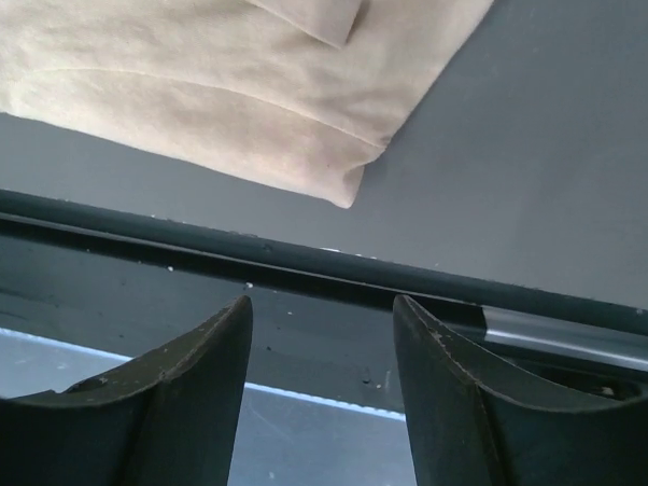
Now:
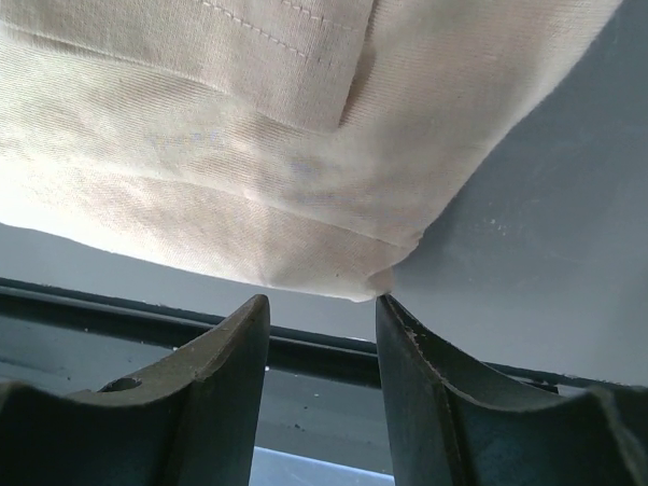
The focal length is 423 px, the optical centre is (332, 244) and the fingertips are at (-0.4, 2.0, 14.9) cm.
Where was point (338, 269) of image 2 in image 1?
[329, 161]
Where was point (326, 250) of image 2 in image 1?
[321, 146]
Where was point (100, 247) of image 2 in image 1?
[136, 146]
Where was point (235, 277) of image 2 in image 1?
[245, 173]
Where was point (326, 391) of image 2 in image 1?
[299, 309]
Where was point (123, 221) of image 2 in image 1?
[165, 120]
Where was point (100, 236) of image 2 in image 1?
[141, 135]
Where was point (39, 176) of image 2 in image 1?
[103, 79]
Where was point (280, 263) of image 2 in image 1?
[285, 158]
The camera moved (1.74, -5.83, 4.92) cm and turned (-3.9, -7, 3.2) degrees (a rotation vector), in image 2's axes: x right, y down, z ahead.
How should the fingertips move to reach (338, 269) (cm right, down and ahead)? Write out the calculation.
In image 1: (329, 161)
Lens distortion: small
Without the rotation = (329, 161) rotated by (3.9, 7, -3.2) degrees = (376, 129)
Shift in y = 129 - 269 = -140 px
Pixels from centre = 129 - 244 = -115 px
Depth = (focal length * move down - pixels from centre * move ahead) / shift = (423 * (-5.83) - (-115) * 4.92) / (-140) = (-2466.09 - (-565.8)) / (-140) = -1900.29 / (-140) = 13.6 cm
Right of the camera = (x - centre x) * depth / focal length = (338 - 332) * 13.6 / 423 = 0.2 cm
Down from the camera = (y - centre y) * depth / focal length = (269 - 244) * 13.6 / 423 = 0.8 cm
Offset = (right, down, depth) - fingertips = (0.2, 0.8, 13.6) - (-0.4, 2.0, 14.9) = (0.6, -1.2, -1.3) cm
Would closing now pinch that exact spot? maybe
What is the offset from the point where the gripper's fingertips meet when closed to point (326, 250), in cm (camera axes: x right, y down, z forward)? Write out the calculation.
In image 1: (321, 146)
Lens distortion: small
Without the rotation = (321, 146) rotated by (3.9, 7, -3.2) degrees = (367, 114)
Shift in y = 114 - 250 = -136 px
Pixels from centre = 114 - 244 = -130 px
Depth = (focal length * move down - pixels from centre * move ahead) / shift = (423 * (-5.83) - (-130) * 4.92) / (-136) = (-2466.09 - (-639.6)) / (-136) = -1826.49 / (-136) = 13.4 cm
Right of the camera = (x - centre x) * depth / focal length = (326 - 332) * 13.4 / 423 = -0.2 cm
Down from the camera = (y - centre y) * depth / focal length = (250 - 244) * 13.4 / 423 = 0.2 cm
Offset = (right, down, depth) - fingertips = (-0.2, 0.2, 13.4) - (-0.4, 2.0, 14.9) = (0.2, -1.8, -1.5) cm
Would closing now pinch that exact spot? no
